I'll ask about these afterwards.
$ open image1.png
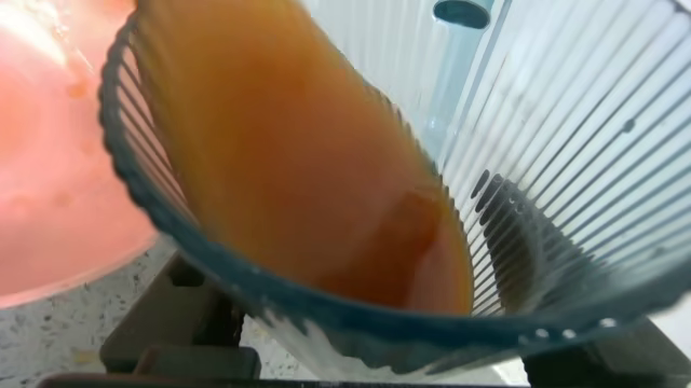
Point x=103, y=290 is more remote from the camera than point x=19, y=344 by 28 millimetres.
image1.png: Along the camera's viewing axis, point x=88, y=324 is 153 millimetres out.
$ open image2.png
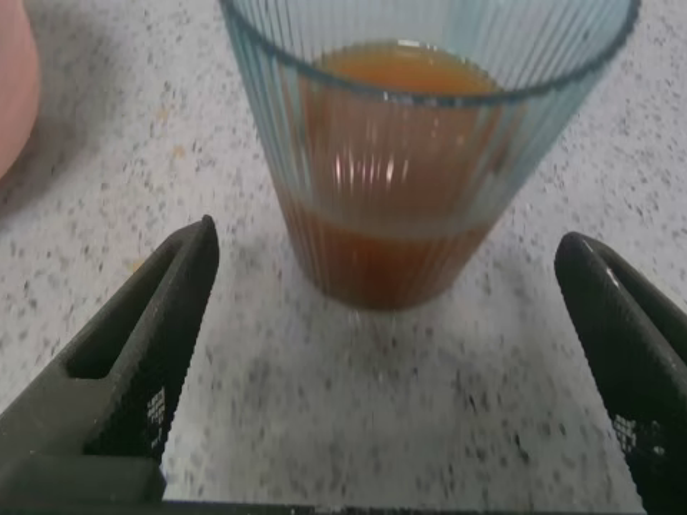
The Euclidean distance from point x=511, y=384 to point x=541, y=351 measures 17 millimetres.
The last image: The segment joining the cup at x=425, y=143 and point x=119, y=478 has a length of 68 millimetres.
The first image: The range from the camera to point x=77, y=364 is 146 millimetres.
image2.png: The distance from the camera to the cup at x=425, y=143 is 79 millimetres.
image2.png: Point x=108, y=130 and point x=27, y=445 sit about 174 millimetres from each other.
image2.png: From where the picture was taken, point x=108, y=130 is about 206 millimetres away.
